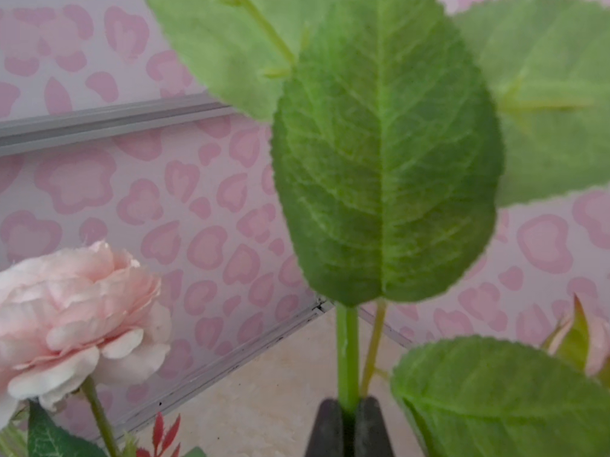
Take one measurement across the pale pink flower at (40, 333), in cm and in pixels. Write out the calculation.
Real size ≈ 5.0 cm
Opposite edges: (17, 264), (63, 398)
Apparent size = √((63 - 17)² + (398 - 264)²) = 142 px
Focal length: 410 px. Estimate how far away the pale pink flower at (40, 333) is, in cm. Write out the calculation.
Depth = focal length × real size / apparent size = 410 × 5.0 / 142 = 14.4 cm
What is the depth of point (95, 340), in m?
0.150
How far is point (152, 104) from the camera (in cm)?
52.6
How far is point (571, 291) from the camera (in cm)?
49.6
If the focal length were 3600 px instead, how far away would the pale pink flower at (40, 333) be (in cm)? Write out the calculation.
Depth = focal length × real size / apparent size = 3600 × 5.0 / 142 = 126.8 cm
